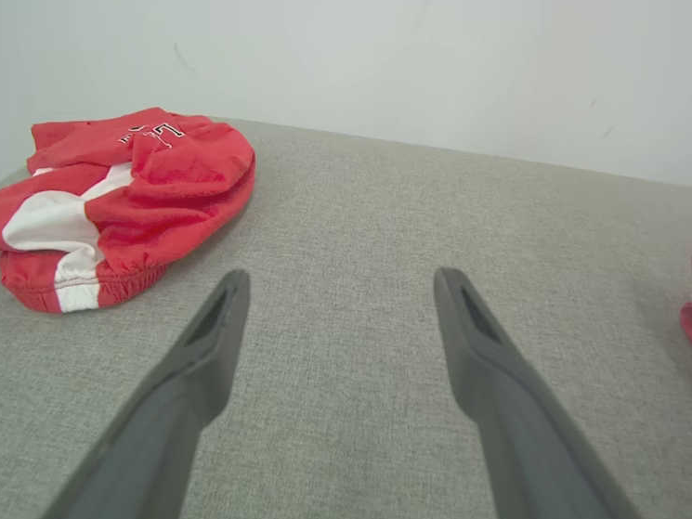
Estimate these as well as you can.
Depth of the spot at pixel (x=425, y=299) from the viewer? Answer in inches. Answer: around 9.8 in
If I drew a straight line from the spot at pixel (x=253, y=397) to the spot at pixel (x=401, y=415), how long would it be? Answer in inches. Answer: around 2.6 in
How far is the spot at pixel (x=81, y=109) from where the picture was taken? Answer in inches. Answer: around 25.7 in
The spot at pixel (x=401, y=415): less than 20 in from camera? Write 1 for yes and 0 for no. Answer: 1
